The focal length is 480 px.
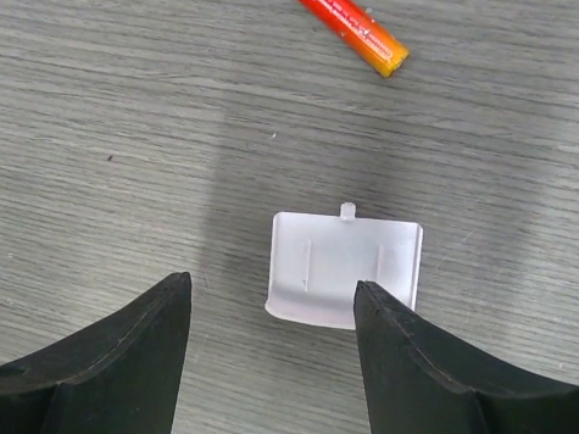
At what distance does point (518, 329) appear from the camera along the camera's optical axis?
0.502 feet

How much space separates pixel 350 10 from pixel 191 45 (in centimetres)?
5.4

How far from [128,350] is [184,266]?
8.0 cm

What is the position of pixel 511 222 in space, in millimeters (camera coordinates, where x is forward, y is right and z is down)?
(151, 70, 2)

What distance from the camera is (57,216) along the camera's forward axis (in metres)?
0.174

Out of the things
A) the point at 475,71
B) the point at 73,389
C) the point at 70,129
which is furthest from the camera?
the point at 70,129

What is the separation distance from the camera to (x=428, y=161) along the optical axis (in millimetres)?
153

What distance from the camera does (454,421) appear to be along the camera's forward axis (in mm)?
66

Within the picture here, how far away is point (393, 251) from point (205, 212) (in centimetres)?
6.5

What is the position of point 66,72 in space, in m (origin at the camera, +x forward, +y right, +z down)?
(0.168, -0.079, -0.051)

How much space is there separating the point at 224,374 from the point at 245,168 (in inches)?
2.90

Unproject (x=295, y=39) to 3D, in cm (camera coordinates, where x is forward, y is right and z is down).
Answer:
(15.5, 0.2, -5.7)

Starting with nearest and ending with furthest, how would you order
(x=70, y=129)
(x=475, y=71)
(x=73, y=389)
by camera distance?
(x=73, y=389)
(x=475, y=71)
(x=70, y=129)

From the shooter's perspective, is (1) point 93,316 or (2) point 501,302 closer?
(2) point 501,302

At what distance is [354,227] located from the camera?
158 millimetres

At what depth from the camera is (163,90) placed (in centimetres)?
16.3

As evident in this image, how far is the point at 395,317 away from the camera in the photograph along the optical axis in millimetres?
108

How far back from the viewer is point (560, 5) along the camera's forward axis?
14.3cm

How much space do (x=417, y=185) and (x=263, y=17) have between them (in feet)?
0.242

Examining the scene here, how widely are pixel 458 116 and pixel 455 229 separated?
36 mm

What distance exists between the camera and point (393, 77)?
0.499 feet

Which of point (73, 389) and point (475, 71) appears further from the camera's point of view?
point (475, 71)

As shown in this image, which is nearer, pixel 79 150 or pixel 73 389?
pixel 73 389
